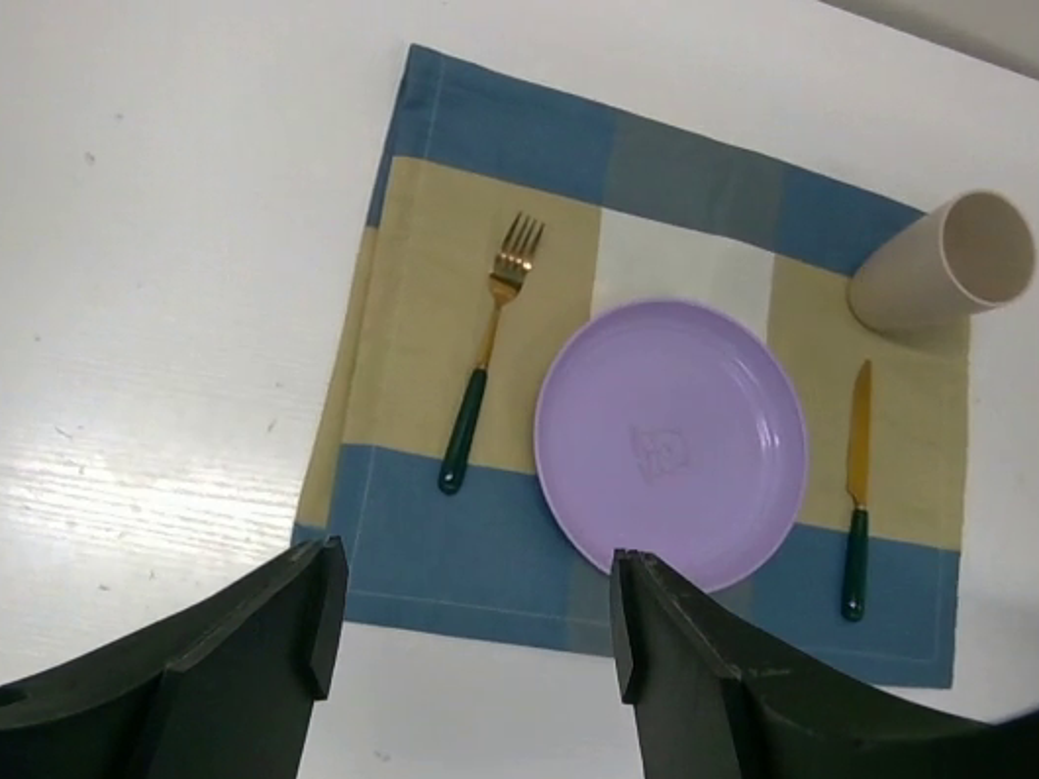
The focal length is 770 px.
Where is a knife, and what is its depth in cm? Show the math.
Position in the image: (859, 436)
Opposite edges: (853, 621), (863, 364)
Apparent span = √((863 − 853)² + (621 − 364)²) = 257 px
Physical span ≈ 19.3 cm
Distance from the camera = focal length × physical span / apparent span = 770 × 19.3 / 257 = 57.8 cm
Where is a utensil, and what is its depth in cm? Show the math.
Position in the image: (514, 259)
Opposite edges: (440, 489), (527, 216)
Apparent span = √((527 − 440)² + (489 − 216)²) = 287 px
Physical span ≈ 19.7 cm
Distance from the camera = focal length × physical span / apparent span = 770 × 19.7 / 287 = 52.9 cm
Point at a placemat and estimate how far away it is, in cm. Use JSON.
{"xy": [653, 210], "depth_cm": 55.1}
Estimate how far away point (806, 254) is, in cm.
58.0
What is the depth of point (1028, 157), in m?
0.651
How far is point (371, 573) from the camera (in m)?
0.474
